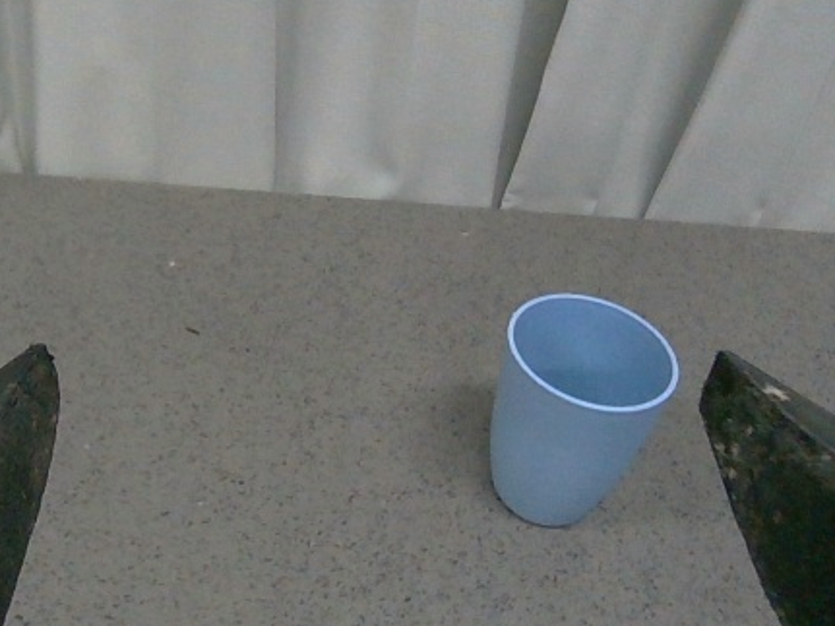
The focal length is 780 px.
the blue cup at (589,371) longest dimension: 0.116 meters
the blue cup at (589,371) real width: 0.070 meters
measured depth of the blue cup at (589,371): 0.413 meters
